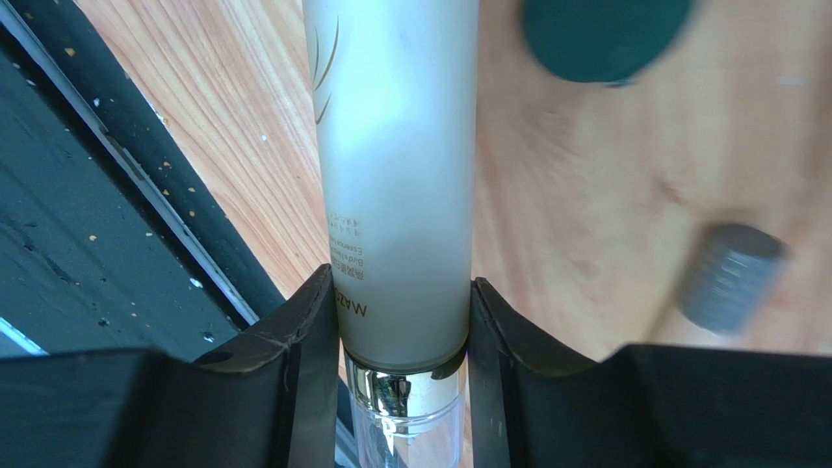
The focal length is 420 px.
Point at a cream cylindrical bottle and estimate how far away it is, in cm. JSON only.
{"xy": [398, 166], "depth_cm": 9.7}
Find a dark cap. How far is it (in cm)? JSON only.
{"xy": [728, 278], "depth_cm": 19.2}
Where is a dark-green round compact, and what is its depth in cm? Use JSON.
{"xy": [600, 34], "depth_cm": 14.6}
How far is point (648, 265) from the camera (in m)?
0.22
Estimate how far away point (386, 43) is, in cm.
8.8
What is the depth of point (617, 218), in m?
0.20
